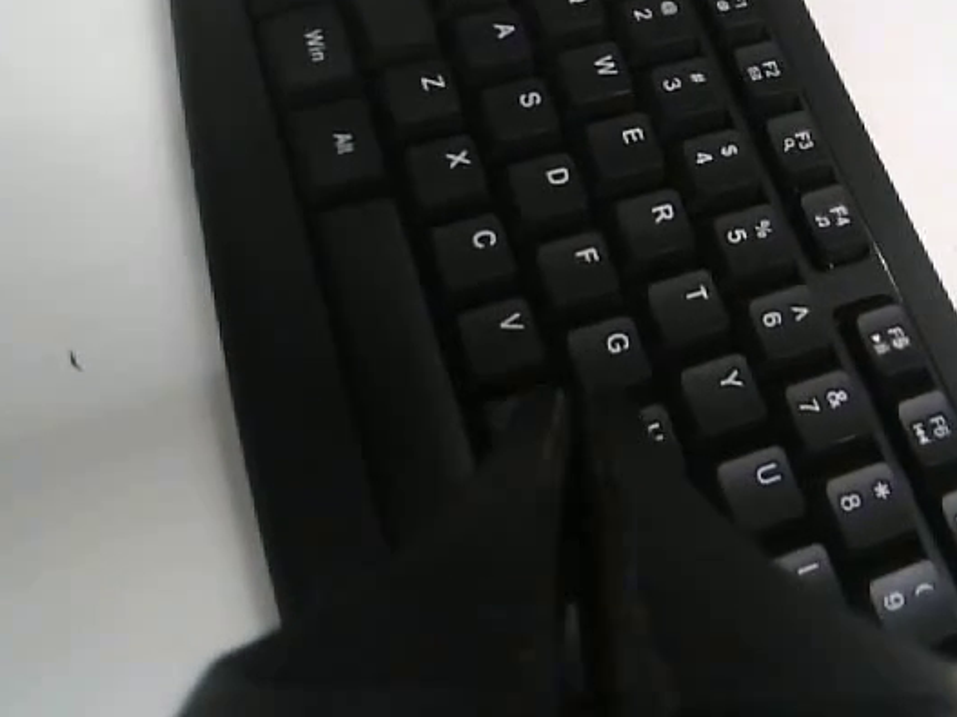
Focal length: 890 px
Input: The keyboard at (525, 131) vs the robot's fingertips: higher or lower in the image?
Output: In the image, the keyboard at (525, 131) appears higher than the robot's fingertips.
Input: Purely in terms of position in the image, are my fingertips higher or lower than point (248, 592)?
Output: In the image, the fingertips appear higher than point (248, 592).
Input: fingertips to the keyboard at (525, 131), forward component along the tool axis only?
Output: Roughly 0.085 m ahead of the tips.
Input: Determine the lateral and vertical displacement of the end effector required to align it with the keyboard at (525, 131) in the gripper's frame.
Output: It's 0.009 m left and 0.031 m up in the gripper's frame.
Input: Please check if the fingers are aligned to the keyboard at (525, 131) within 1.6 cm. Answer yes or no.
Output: no
